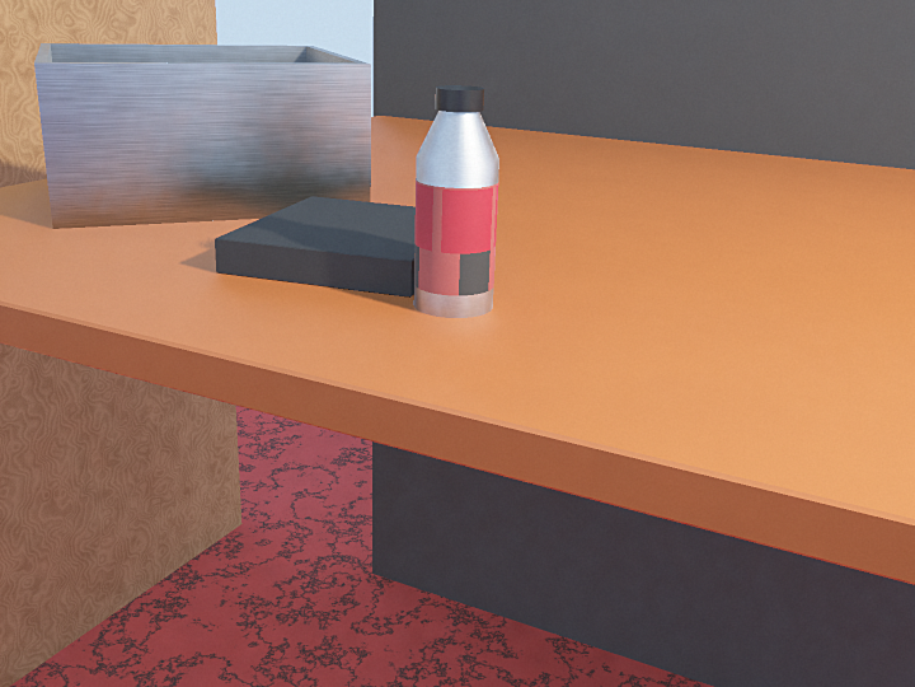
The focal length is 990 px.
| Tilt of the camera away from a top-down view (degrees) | 70° |
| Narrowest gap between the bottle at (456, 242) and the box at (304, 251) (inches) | 0.2 inches |
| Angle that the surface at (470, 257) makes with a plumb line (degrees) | 0° |
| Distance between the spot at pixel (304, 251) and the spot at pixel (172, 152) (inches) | 8.6 inches |
